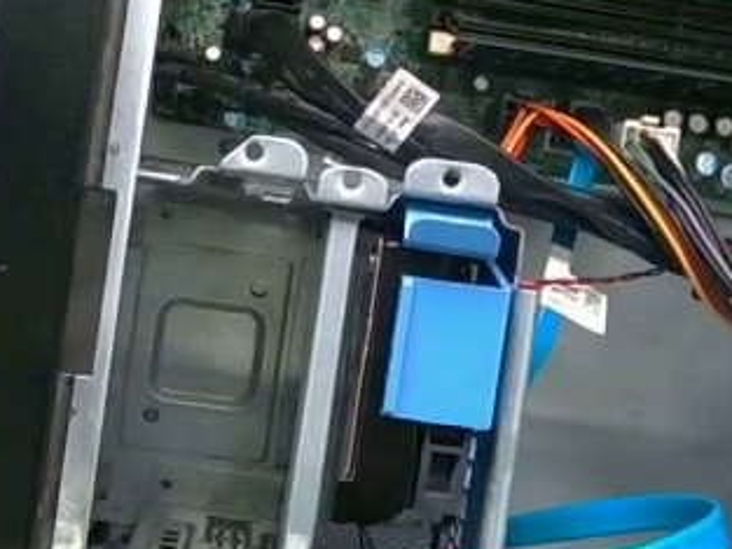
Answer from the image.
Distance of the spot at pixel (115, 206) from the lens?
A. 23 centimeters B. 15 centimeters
B
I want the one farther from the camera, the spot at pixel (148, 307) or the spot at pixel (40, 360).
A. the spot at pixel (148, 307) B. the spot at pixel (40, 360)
A
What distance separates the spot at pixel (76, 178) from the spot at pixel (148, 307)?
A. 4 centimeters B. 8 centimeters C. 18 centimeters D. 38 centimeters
C
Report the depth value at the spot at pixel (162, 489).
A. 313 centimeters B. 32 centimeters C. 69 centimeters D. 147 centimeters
B
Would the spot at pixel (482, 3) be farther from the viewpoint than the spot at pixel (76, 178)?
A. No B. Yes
B
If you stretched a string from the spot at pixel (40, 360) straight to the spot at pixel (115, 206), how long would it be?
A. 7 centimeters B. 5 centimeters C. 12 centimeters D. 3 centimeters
D
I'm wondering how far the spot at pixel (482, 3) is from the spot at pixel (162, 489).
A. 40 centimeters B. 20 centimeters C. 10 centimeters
B
